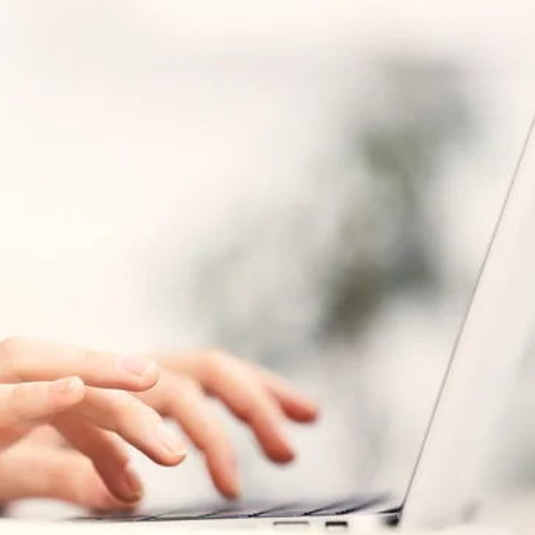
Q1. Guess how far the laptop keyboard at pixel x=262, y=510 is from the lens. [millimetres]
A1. 488 millimetres

